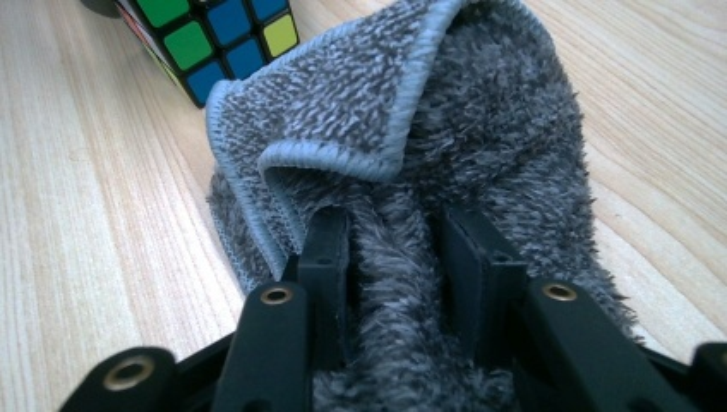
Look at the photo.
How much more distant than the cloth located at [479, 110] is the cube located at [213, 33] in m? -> 0.058 m
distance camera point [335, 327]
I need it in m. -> 0.068 m
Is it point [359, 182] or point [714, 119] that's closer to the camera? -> point [359, 182]
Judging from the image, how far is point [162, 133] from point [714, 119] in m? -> 0.225 m
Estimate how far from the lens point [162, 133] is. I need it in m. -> 0.157 m
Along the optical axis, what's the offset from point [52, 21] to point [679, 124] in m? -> -0.048 m
